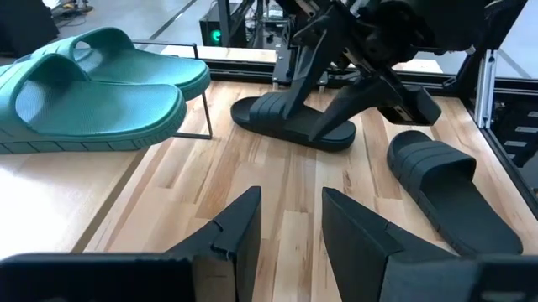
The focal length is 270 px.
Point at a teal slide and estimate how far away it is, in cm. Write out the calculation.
Position in the image: (113, 62)
Opposite edges: (52, 43), (209, 76)
Size in pixels = sqrt((209 - 52)^2 + (76 - 43)^2) = 160 px
Actual size: about 20.0 cm
Distance from the camera = focal length * actual size / size in pixels = 270 * 20.0 / 160 = 33.8 cm
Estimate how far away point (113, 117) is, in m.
0.279
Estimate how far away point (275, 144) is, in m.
0.512
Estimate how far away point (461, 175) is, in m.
0.406
